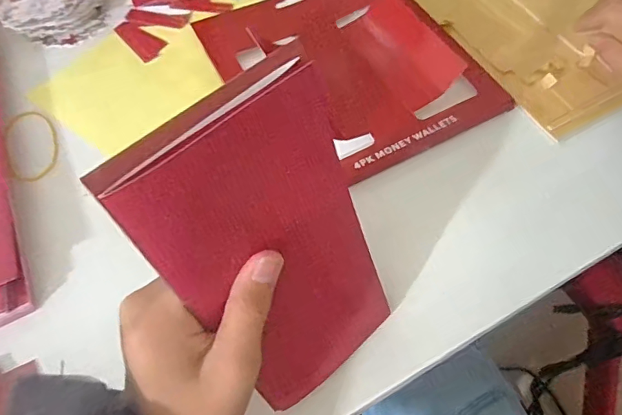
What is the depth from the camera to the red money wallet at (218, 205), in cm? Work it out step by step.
Opposite edges: (184, 110), (345, 361)
Actual size across the line of sight ≈ 14.1 cm
Size in pixels = sqrt((345 - 184)^2 + (361 - 110)^2) = 298 px
Focal length ≈ 460 px
Distance from the camera = focal length * actual size / size in pixels = 460 * 14.1 / 298 = 21.8 cm
